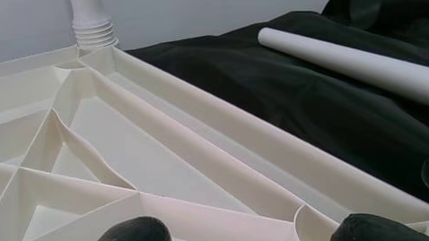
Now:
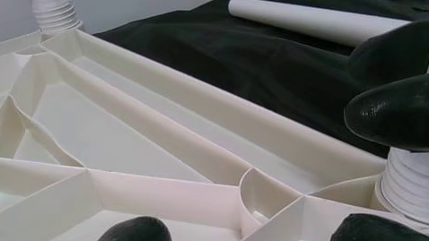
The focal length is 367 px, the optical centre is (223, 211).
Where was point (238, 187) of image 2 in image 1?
[292, 223]
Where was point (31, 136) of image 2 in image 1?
[70, 151]
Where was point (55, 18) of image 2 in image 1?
[93, 35]
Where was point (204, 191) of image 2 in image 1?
[255, 222]
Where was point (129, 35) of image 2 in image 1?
[159, 55]
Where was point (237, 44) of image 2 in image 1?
[270, 75]
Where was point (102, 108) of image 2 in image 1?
[141, 128]
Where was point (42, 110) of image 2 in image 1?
[79, 125]
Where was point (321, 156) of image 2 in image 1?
[365, 196]
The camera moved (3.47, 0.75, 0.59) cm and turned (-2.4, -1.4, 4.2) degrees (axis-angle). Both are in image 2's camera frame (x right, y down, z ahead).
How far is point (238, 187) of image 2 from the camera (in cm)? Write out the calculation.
Same point in image 1: (292, 223)
Lens distortion: small
With the camera's turn undone = (292, 223) rotated by (2.4, 1.4, -4.2) degrees = (301, 202)
Shift in x = 301 - 238 = 63 px
Pixels from centre = 301 - 223 = 78 px
Depth = (focal length * move right - pixels from centre * move ahead) / shift = (367 * 3.47 - 78 * 0.59) / 63 = (1273.49 - 46.02) / 63 = 1227.47 / 63 = 19.5 cm
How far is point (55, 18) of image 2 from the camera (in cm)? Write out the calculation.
Same point in image 1: (93, 35)
Lens distortion: small
With the camera's turn undone = (93, 35) rotated by (2.4, 1.4, -4.2) degrees = (87, 27)
Shift in x = 87 - 55 = 32 px
Pixels from centre = 87 - 223 = -136 px
Depth = (focal length * move right - pixels from centre * move ahead) / shift = (367 * 3.47 - (-136) * 0.59) / 32 = (1273.49 - (-80.24)) / 32 = 1353.73 / 32 = 42.3 cm
